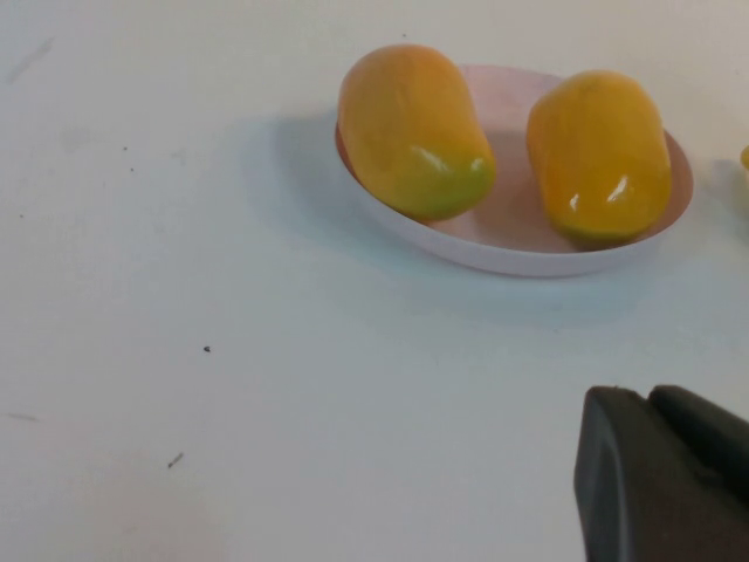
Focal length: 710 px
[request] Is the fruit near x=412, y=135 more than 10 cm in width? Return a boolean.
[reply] false
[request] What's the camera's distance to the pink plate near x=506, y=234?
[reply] 34.8 cm, roughly.
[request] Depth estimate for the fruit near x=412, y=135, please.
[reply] About 31.1 cm.
